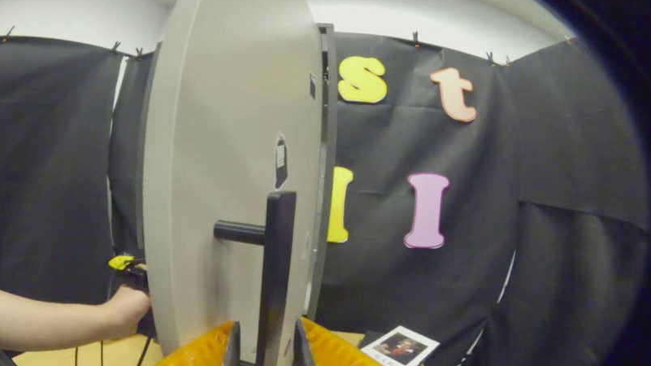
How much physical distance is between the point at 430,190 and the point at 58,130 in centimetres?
138.1

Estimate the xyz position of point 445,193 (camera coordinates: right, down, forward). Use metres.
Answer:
(0.434, 0.023, 0.861)

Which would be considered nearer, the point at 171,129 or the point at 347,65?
the point at 171,129

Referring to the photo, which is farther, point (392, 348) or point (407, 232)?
point (407, 232)

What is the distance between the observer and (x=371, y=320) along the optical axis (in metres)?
0.831

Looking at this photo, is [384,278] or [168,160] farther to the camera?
[384,278]

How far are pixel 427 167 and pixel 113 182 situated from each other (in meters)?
1.280

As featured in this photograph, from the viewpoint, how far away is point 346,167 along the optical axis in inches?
35.63

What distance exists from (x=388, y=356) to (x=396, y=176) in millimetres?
631

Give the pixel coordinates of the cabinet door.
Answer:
(218, 168)

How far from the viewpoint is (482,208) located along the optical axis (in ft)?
2.759

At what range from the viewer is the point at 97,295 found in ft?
2.112

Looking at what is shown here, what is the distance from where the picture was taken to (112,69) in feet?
2.555

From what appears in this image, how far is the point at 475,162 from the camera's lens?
2.830ft

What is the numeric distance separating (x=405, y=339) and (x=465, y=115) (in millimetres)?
894

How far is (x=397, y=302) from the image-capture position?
0.831 meters

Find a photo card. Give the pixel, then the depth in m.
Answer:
(401, 349), 0.530 m

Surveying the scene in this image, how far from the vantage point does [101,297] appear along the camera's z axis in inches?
26.27

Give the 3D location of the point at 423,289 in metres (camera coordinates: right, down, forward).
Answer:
(0.380, 0.407, 0.827)
